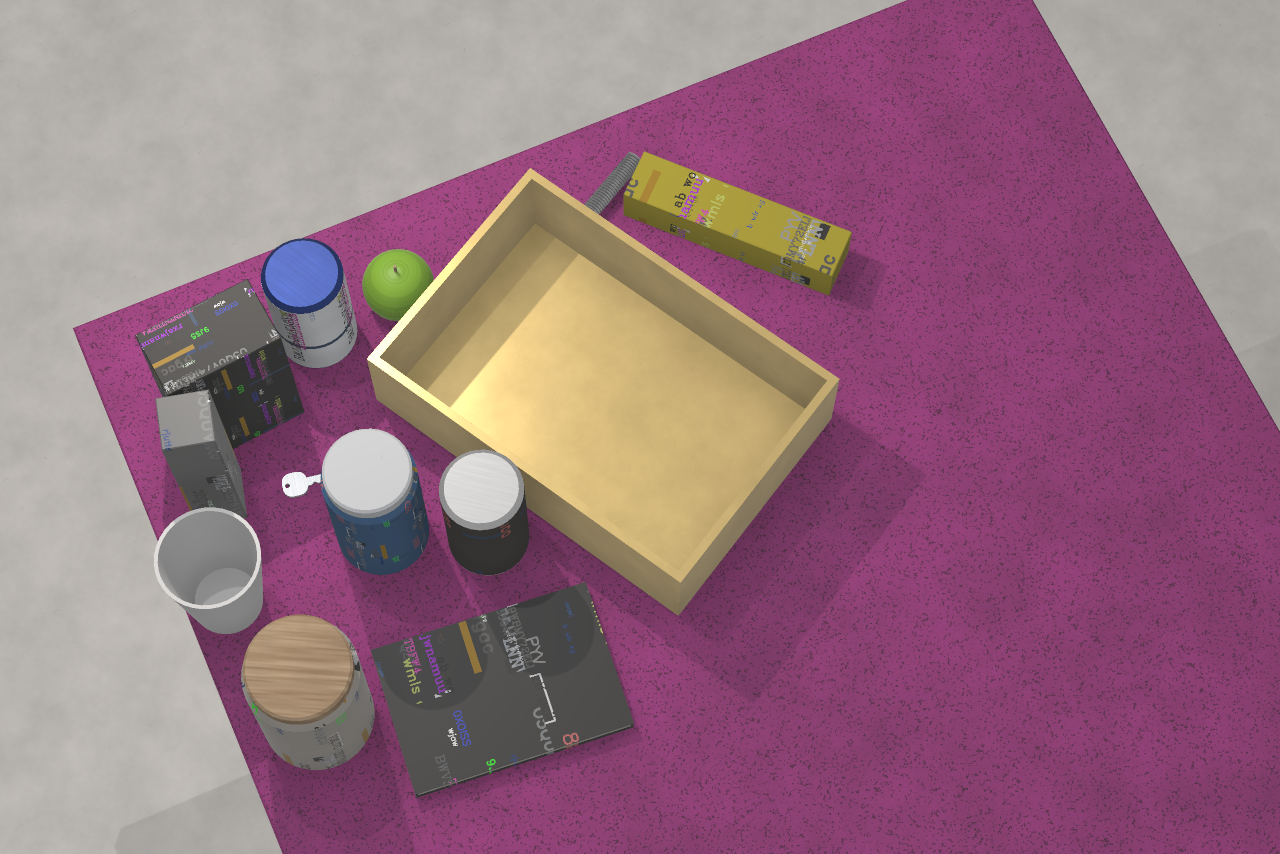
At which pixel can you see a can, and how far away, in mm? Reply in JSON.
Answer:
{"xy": [484, 512], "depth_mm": 1982}

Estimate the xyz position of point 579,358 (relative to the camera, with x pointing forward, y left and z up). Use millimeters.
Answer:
(2158, 51, 57)

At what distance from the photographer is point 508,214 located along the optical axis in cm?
212.8

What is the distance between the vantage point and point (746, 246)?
85.16 inches

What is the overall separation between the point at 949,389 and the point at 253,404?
57.5 centimetres

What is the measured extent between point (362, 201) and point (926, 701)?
122.8 cm

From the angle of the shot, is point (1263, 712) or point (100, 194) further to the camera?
point (100, 194)

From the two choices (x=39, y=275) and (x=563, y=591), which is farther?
(x=39, y=275)

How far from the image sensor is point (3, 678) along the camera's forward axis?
2826mm

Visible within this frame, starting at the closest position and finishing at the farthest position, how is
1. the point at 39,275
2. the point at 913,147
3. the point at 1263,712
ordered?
the point at 1263,712, the point at 913,147, the point at 39,275

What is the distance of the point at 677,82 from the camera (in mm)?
3098

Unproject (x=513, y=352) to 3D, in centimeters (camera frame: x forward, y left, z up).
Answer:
(215.9, 10.6, 6.2)

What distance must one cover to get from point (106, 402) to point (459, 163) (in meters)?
0.985

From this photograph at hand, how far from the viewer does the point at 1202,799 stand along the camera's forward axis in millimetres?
2029

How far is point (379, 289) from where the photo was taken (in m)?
2.128

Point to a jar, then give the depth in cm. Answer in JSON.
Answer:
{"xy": [308, 692], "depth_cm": 190.5}

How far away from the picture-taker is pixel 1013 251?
7.216 ft

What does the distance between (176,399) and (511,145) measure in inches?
46.11

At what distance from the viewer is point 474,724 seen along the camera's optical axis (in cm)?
203.4
